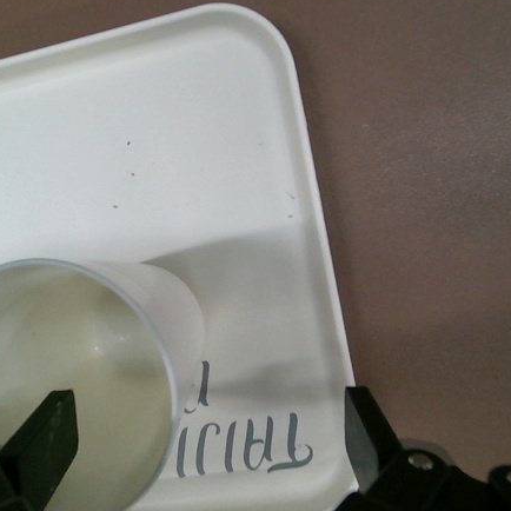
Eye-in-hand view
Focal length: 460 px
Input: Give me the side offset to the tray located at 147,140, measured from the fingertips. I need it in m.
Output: 0.030 meters to the left.
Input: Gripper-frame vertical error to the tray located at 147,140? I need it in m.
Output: It's 0.095 meters up.
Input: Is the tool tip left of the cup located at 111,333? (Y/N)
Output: N
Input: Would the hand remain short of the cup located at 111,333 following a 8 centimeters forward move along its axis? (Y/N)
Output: N
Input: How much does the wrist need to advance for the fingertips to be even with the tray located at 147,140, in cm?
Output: 5.1 centimeters in the pointing direction.
